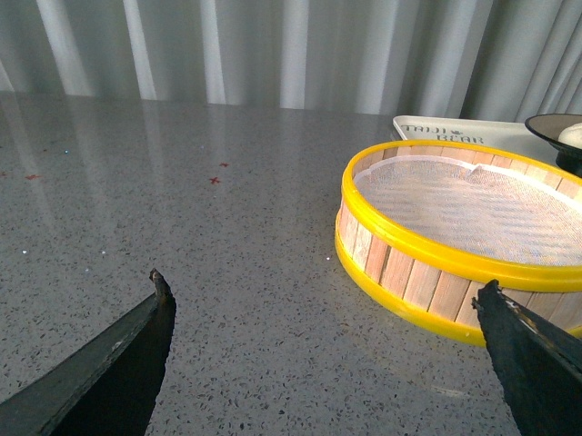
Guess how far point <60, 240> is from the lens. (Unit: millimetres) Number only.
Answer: 322
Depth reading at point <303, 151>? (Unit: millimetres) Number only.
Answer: 529
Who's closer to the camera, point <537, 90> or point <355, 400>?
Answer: point <355, 400>
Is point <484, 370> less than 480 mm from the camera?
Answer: Yes
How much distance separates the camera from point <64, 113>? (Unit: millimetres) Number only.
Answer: 649
